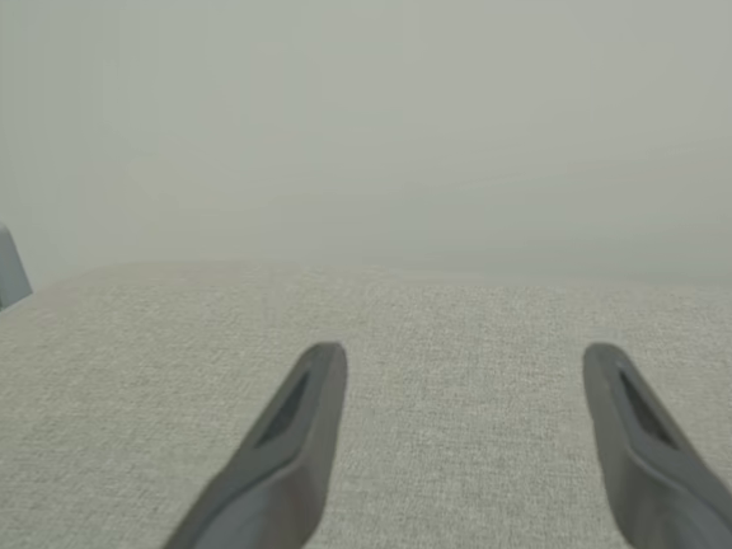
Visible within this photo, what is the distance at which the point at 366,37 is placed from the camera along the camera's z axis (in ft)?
2.106

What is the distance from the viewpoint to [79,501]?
25.0 cm

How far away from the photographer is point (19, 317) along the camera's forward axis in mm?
423

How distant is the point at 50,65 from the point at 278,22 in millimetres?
272

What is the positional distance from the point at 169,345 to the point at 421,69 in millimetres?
408

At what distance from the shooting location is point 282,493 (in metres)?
0.078

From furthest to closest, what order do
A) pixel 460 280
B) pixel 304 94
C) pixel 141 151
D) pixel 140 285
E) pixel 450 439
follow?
pixel 141 151 > pixel 304 94 > pixel 140 285 > pixel 460 280 > pixel 450 439

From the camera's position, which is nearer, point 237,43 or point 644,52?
point 644,52

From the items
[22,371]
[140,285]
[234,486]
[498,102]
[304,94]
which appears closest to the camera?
[234,486]

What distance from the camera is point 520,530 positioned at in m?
0.207

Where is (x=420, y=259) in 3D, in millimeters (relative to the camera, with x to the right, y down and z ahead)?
(65, -16, 730)

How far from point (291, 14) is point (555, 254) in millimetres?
368

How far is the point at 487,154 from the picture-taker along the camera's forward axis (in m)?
0.657

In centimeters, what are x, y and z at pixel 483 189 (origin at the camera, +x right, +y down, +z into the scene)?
(12.9, -9.2, 67.4)

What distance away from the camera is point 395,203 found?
71.1 cm

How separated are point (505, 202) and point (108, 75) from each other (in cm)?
45.0

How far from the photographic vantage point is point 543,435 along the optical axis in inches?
9.80

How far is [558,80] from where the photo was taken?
0.603m

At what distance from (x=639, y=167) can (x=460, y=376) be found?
1.409 feet

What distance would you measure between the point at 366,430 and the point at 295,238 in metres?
0.519

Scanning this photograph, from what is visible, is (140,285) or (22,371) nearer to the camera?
(22,371)

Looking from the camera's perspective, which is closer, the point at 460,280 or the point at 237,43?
the point at 460,280

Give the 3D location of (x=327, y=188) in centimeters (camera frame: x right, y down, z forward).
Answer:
(-3.9, -9.5, 72.6)
